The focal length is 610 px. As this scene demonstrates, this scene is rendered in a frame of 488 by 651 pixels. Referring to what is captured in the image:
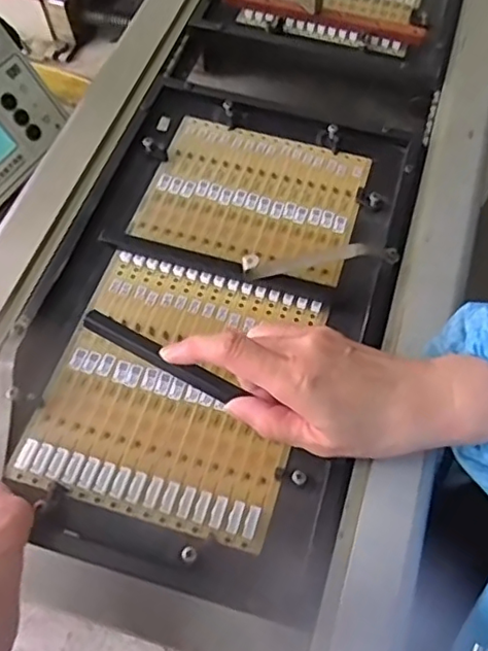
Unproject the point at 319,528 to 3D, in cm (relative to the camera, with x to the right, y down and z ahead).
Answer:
(4.4, 11.8, 35.3)

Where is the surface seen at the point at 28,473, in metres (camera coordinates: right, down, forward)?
(-0.128, 0.088, 0.375)

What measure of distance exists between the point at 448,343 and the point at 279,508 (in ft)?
0.473

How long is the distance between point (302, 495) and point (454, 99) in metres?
0.360

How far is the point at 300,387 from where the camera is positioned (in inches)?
12.60

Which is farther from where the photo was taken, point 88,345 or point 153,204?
point 153,204

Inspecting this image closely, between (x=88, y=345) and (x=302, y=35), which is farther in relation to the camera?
(x=302, y=35)

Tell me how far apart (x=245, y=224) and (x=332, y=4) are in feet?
0.905

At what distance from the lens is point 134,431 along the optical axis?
386 mm

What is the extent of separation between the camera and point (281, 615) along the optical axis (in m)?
0.337

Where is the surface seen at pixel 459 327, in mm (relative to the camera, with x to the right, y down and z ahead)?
(134, 1, 367)

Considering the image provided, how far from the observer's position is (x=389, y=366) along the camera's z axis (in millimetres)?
333

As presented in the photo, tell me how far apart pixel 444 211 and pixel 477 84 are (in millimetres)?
154

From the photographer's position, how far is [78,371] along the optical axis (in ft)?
1.329

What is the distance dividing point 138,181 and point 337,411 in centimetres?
25.8

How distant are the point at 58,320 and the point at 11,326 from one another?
0.028 m

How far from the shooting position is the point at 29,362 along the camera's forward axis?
401 mm

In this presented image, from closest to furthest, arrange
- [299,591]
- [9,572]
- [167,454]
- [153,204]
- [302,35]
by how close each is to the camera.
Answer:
1. [9,572]
2. [299,591]
3. [167,454]
4. [153,204]
5. [302,35]

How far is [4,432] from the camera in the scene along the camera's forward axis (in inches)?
15.03

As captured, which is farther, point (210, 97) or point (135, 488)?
point (210, 97)

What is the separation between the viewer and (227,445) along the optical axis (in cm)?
38.0

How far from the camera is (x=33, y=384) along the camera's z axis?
39.8 centimetres

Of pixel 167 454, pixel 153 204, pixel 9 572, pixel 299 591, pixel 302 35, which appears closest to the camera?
pixel 9 572
